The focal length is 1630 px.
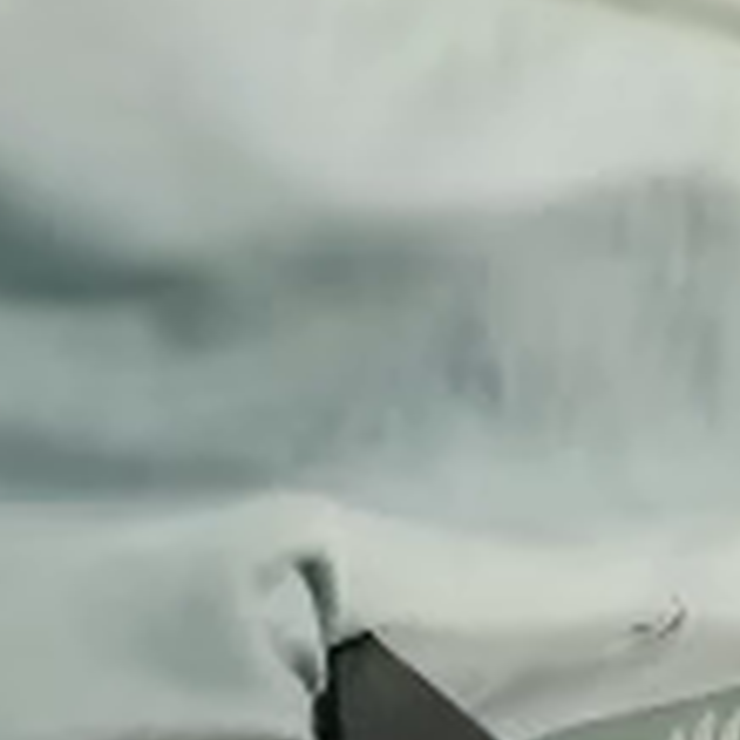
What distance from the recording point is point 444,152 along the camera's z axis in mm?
337

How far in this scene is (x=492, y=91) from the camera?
34.5 cm

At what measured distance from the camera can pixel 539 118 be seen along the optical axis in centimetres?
35.7

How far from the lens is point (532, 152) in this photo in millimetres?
357

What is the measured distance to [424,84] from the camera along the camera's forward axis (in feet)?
1.08

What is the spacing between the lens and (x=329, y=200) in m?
0.32

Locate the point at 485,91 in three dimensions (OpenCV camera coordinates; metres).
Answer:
(0.024, -0.058, 0.344)

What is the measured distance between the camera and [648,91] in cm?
38.4

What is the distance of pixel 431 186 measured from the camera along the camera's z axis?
13.17 inches

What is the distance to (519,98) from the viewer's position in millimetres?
352
